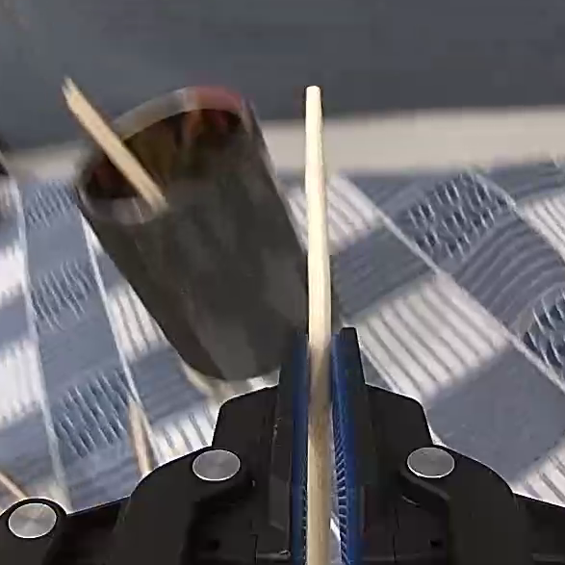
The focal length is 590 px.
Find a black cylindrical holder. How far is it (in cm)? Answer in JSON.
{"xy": [214, 263], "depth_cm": 29.8}
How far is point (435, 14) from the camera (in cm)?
44.8
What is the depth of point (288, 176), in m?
0.519
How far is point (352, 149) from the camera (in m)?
0.520
